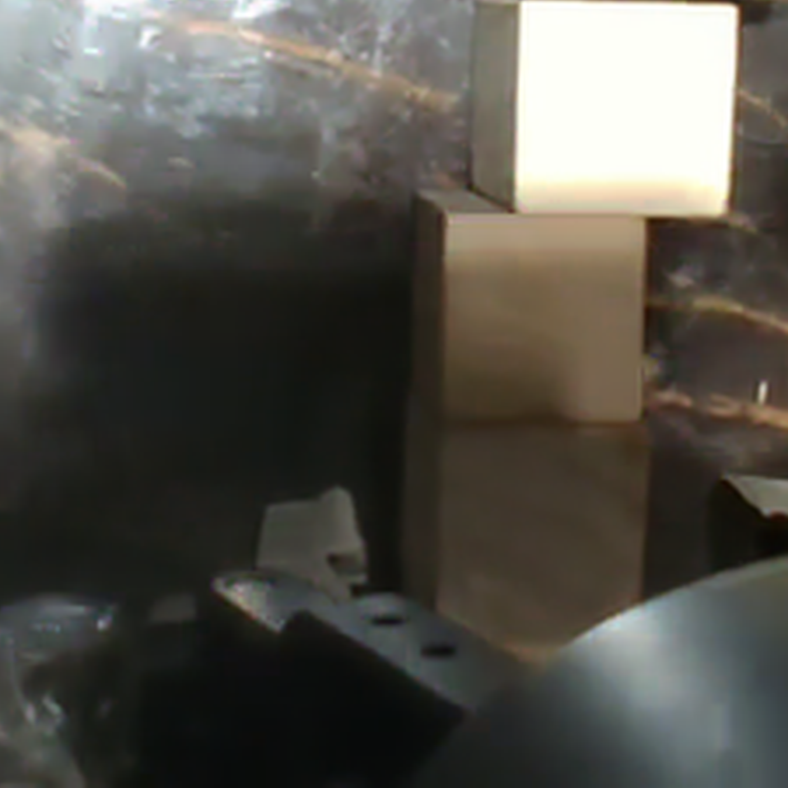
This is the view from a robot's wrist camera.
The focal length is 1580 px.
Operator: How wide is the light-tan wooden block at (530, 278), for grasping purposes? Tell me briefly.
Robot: 1.3 in
